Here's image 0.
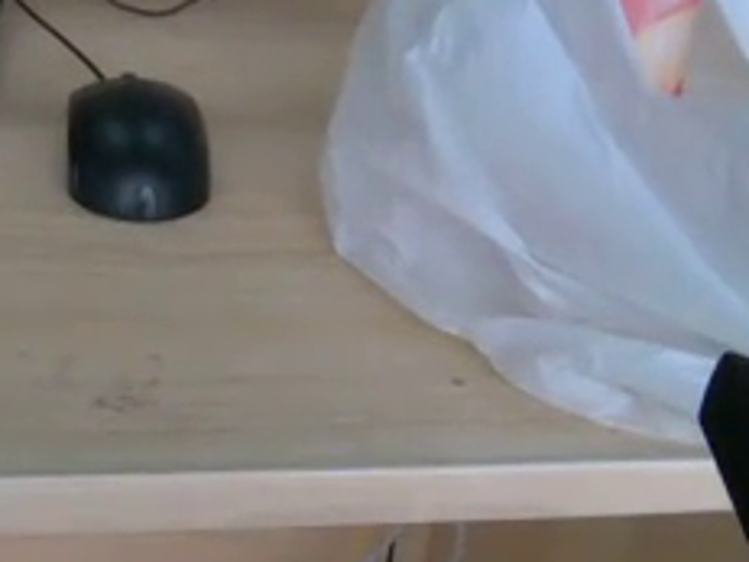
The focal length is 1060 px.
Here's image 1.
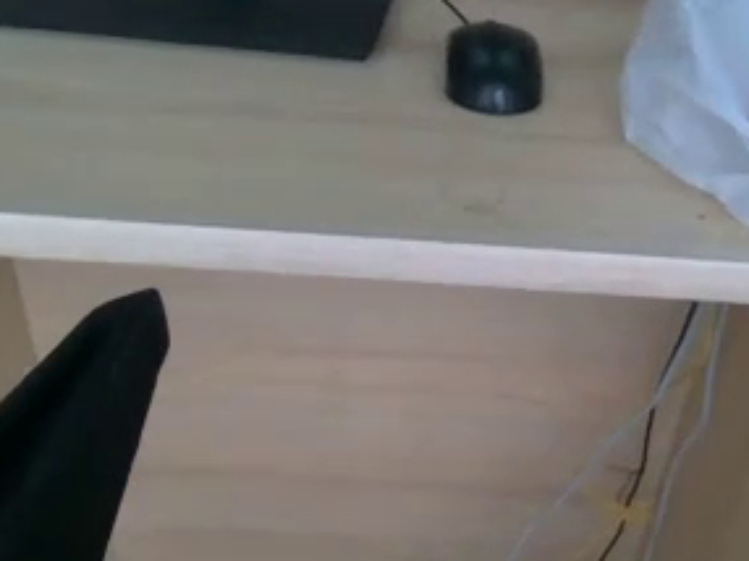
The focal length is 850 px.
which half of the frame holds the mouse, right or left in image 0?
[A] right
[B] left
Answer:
B
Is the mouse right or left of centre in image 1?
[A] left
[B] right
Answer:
B
